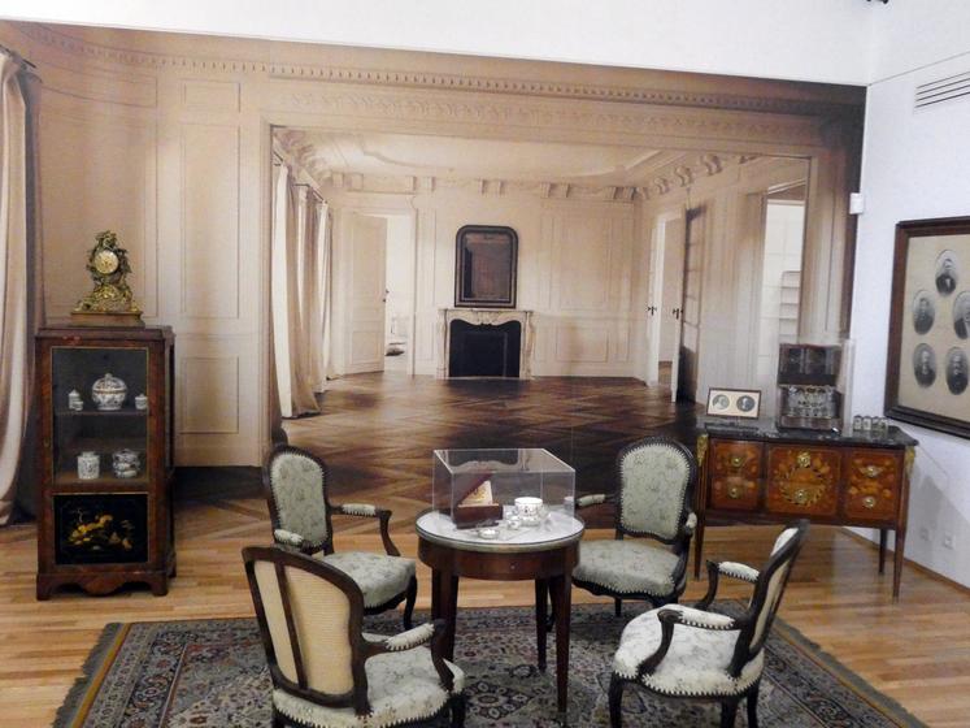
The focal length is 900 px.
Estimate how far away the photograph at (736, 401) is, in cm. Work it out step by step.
Endpoints: (707, 401), (760, 404)
Physical span ≈ 31.3 cm
Apparent span = √((760 − 707)² + (404 − 401)²) = 53 px
Depth = focal length × physical span / apparent span = 900 × 31.3 / 53 = 531.5 cm
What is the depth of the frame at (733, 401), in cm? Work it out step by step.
Endpoints: (707, 402), (760, 404)
Physical span ≈ 31.2 cm
Apparent span = √((760 − 707)² + (404 − 402)²) = 53 px
Depth = focal length × physical span / apparent span = 900 × 31.2 / 53 = 529.8 cm
